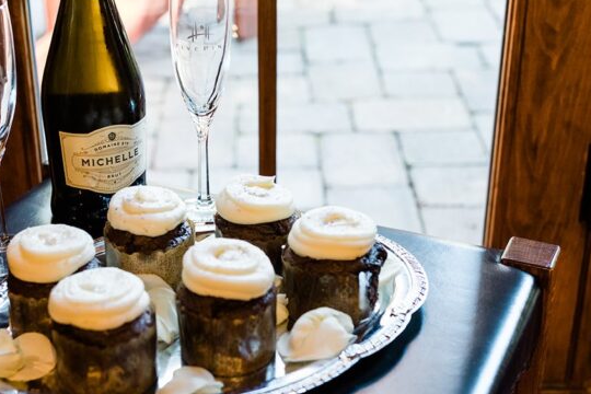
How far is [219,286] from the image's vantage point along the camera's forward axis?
2.57 ft

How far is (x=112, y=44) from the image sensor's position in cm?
103

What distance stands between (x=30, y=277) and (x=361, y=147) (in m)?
1.27

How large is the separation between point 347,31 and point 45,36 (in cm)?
69

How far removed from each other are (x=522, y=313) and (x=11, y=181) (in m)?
0.76

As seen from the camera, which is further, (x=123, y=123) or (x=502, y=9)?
(x=502, y=9)

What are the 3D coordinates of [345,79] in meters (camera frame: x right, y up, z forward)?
(0.11, 0.25, 2.18)

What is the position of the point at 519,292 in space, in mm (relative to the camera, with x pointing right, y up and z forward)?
(205, -88, 936)

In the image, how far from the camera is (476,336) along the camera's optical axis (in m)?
0.87

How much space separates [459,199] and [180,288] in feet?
3.63

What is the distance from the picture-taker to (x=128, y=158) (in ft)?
3.31

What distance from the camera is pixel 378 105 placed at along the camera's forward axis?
216 cm

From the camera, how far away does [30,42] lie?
1308 millimetres

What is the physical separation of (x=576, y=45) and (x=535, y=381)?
0.48 metres

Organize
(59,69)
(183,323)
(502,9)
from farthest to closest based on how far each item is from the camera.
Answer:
(502,9)
(59,69)
(183,323)

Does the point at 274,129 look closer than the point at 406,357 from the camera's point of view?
No

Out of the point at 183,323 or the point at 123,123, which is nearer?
the point at 183,323

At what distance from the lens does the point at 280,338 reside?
86 cm

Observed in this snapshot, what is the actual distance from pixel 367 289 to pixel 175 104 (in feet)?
4.16

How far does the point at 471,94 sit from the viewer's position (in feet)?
7.12

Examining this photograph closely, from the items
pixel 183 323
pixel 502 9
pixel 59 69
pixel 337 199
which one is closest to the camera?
pixel 183 323

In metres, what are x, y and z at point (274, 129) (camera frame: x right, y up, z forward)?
(-0.03, 0.09, 1.34)

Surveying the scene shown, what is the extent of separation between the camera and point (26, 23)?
128cm
